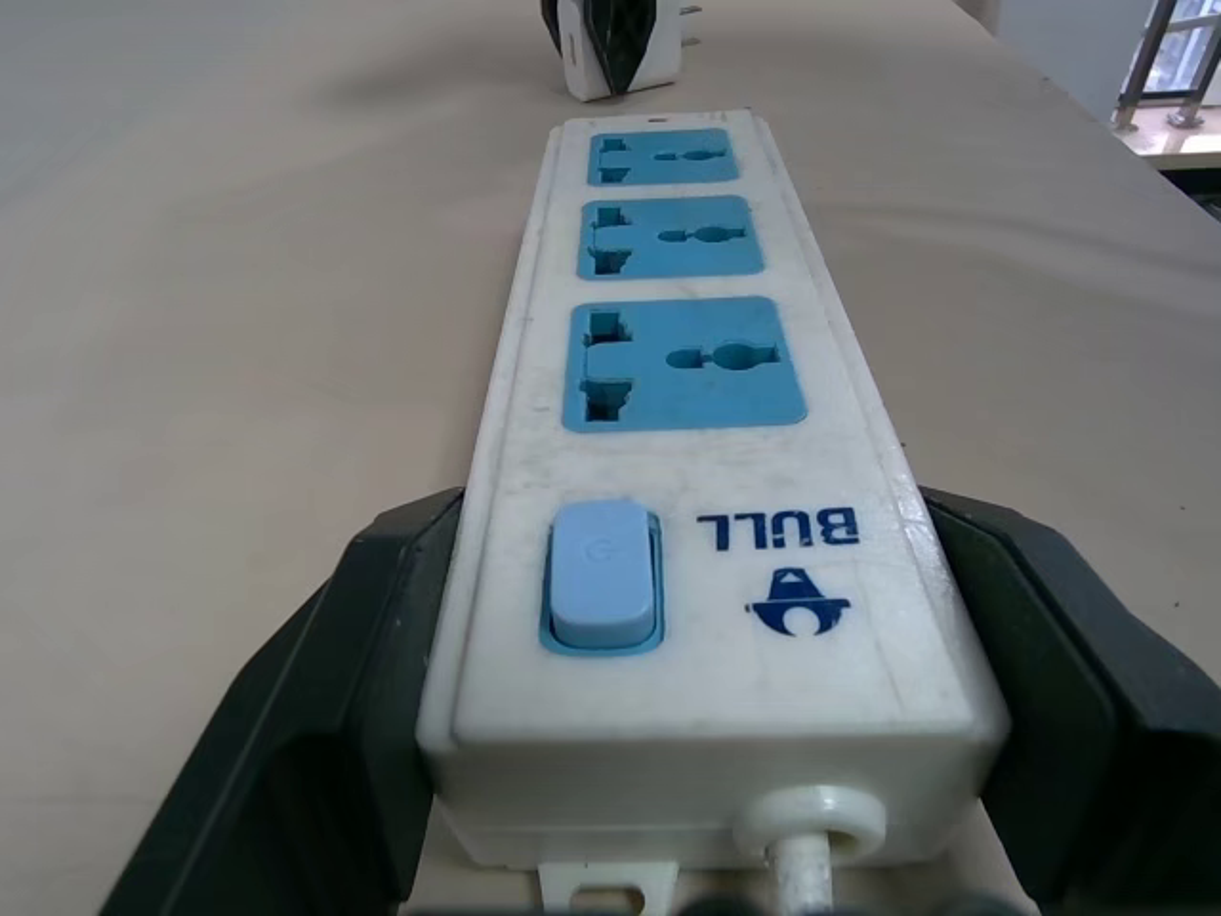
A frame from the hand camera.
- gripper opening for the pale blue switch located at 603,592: 1.0 centimeters
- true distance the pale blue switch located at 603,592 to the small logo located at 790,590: 2.0 centimeters
